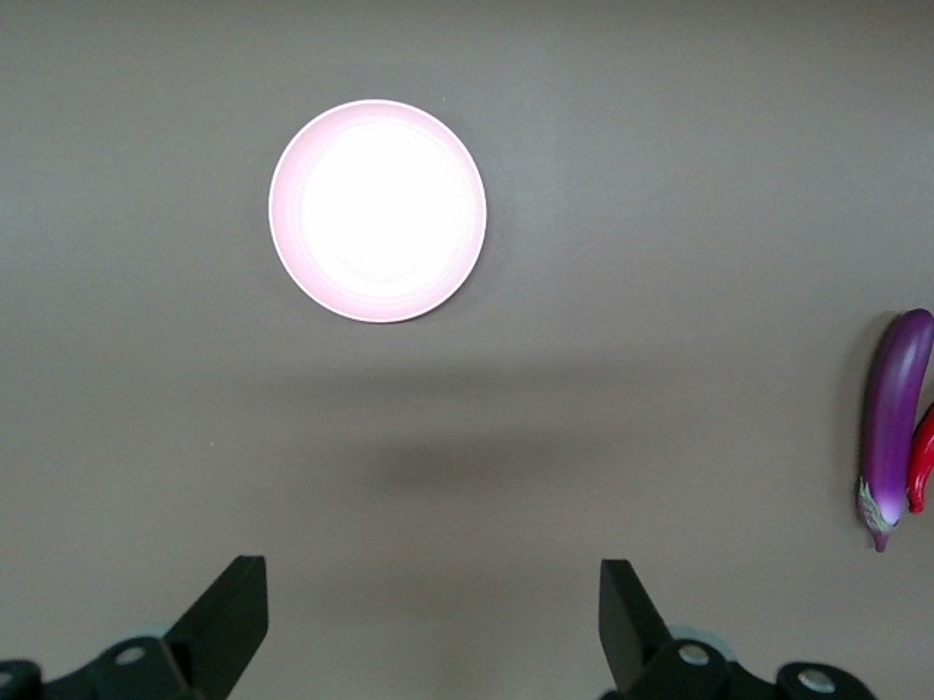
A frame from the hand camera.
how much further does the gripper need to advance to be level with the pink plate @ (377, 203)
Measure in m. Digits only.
0.379
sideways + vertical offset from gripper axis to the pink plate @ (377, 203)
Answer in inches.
left 3.1, up 6.8
